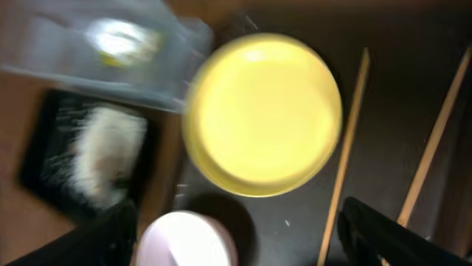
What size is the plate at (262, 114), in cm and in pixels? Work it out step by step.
Physical size ≈ 19.8 cm
Edges: (262, 33), (262, 196)
Size in the image = 196 − 33 = 163 px
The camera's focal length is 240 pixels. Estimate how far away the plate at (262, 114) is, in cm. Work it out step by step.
Depth = focal length × physical size ÷ size in the image = 240 × 19.8 ÷ 163 = 29.2 cm
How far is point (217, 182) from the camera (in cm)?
28.7
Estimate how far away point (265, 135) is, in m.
0.28
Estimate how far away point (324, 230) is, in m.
0.24
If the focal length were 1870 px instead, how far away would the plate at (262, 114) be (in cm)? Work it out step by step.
Depth = focal length × physical size ÷ size in the image = 1870 × 19.8 ÷ 163 = 227.2 cm
